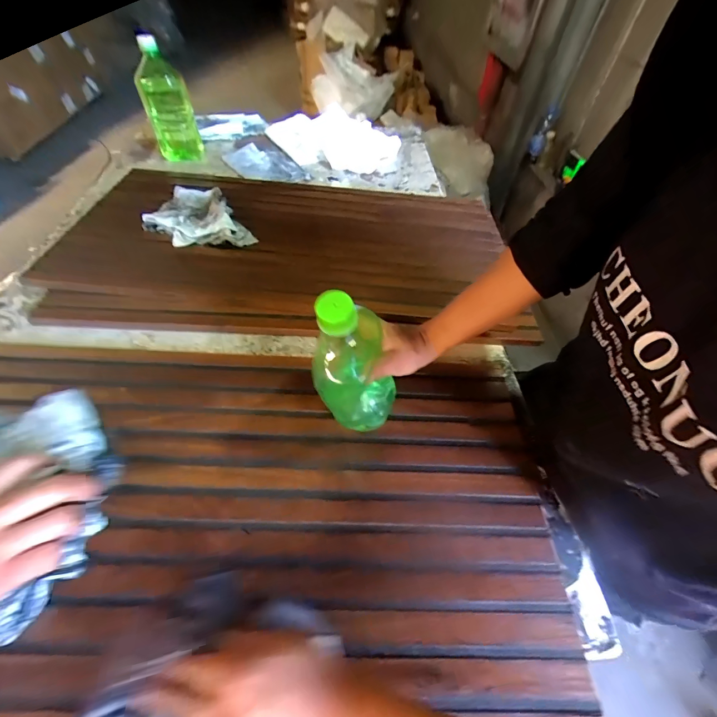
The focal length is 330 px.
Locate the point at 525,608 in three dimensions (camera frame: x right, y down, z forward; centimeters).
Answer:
(15.6, 23.4, 31.1)

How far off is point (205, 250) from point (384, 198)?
0.389 meters

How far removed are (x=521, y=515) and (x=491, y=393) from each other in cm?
15.5

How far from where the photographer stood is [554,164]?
6.704 feet

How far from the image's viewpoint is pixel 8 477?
283 mm

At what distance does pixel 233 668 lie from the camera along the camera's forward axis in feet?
0.795

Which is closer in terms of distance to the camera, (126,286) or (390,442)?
(390,442)

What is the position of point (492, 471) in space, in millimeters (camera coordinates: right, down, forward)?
(154, 130, 385)

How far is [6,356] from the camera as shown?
444mm

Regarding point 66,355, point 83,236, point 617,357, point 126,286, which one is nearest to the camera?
point 617,357

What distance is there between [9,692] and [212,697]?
0.562ft

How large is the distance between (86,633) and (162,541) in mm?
81

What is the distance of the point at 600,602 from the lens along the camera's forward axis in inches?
12.98

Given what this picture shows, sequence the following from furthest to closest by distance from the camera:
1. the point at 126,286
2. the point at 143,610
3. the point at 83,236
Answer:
the point at 83,236, the point at 126,286, the point at 143,610

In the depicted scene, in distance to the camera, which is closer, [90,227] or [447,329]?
[447,329]

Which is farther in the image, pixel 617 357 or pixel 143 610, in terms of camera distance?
pixel 143 610

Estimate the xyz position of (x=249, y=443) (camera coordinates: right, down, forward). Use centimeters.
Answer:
(-12.7, 9.9, 38.9)

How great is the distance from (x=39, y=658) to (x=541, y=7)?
9.674 feet

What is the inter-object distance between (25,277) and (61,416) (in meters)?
0.322

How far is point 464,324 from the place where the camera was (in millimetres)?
390

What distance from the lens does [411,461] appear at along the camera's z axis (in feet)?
1.273

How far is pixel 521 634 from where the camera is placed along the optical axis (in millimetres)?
300

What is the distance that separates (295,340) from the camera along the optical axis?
0.501 m
